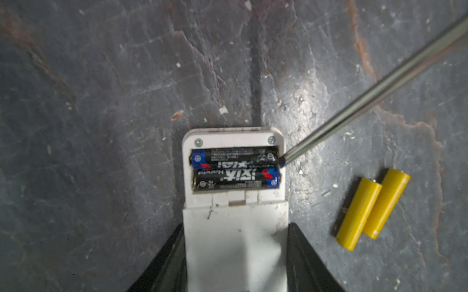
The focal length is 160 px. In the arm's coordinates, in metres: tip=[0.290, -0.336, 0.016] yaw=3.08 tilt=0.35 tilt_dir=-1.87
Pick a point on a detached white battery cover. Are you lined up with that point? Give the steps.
Detached white battery cover: at (236, 221)
Going straight down, the gripper lands at: (235, 235)
Gap right in the picture ≈ 0.000 m
Gap up in the picture ≈ 0.014 m
Picture right, in the arm's axes = (cos(yaw), sin(yaw)) = (cos(3.08), sin(3.08)) = (-0.998, 0.062)
Picture up, in the arm's axes = (-sin(yaw), cos(yaw)) = (-0.062, -0.998)
Move = gap right * picture right + gap up * picture up = 0.000 * (-0.998, 0.062) + 0.014 * (-0.062, -0.998) = (-0.001, -0.014) m
Goal = tip + move = (0.290, -0.336) + (-0.001, -0.014) = (0.289, -0.350) m
Length of the move = sqrt((-0.001)^2 + (-0.014)^2) = 0.014 m
Lined up (within 0.02 m)? 0.014 < 0.02, so yes
